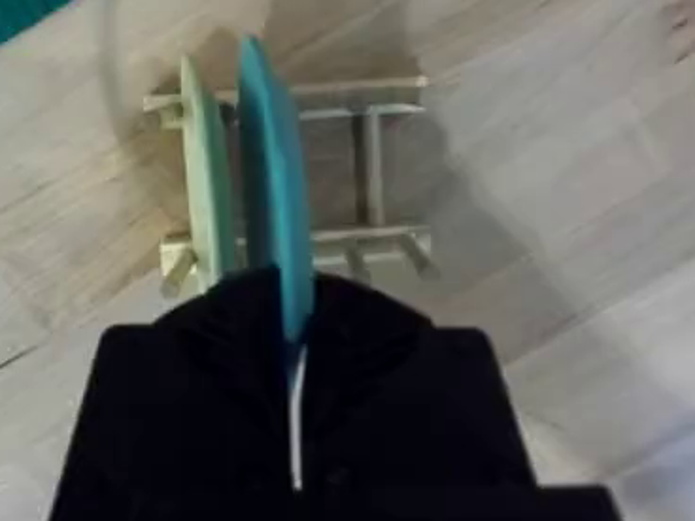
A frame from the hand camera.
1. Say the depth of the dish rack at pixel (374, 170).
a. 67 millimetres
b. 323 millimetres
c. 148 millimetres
b
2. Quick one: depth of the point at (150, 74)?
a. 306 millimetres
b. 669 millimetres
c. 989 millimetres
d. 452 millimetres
a
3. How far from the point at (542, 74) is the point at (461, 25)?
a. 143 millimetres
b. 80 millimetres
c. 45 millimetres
c
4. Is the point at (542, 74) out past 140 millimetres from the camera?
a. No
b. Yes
b
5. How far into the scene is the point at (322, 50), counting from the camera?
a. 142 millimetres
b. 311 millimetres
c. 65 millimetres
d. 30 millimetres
b
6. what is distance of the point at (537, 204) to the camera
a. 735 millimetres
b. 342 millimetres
b
